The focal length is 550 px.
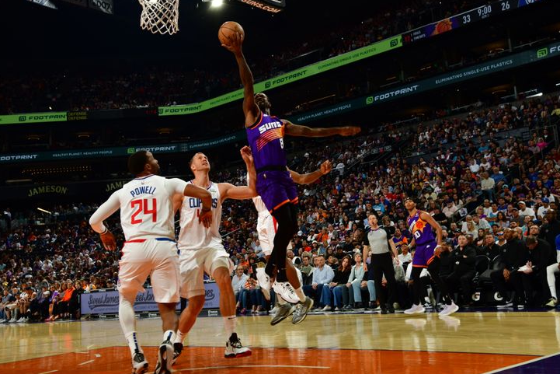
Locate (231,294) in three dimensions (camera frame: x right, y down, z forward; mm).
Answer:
(-490, 1087, 5538)

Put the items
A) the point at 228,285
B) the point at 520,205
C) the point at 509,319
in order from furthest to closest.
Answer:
1. the point at 520,205
2. the point at 509,319
3. the point at 228,285

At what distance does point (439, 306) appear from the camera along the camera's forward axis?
11.2 m

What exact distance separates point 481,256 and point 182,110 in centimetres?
2801

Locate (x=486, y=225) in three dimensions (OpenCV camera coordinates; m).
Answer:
(4.90, 0.92, 13.07)

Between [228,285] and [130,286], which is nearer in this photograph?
[130,286]

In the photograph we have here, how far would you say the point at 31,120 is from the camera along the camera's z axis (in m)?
34.9

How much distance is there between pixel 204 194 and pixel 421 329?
3.83 metres

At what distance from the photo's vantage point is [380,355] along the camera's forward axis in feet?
16.1

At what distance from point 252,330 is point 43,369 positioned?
3.70 m

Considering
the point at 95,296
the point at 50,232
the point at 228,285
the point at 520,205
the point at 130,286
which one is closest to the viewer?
the point at 130,286

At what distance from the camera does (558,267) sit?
31.1 ft

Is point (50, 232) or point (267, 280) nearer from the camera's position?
point (267, 280)

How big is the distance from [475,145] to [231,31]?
54.0 ft

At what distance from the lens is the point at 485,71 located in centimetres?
2516

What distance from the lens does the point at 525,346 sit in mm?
4986

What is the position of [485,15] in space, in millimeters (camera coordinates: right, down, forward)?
(9271, -7703, 24667)

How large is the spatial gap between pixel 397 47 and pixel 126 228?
25.0m

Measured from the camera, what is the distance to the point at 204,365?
5.17 metres

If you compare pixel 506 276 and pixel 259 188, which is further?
pixel 506 276

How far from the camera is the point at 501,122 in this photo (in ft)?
67.7

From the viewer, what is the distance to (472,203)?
52.9 feet

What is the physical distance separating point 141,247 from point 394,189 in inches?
623
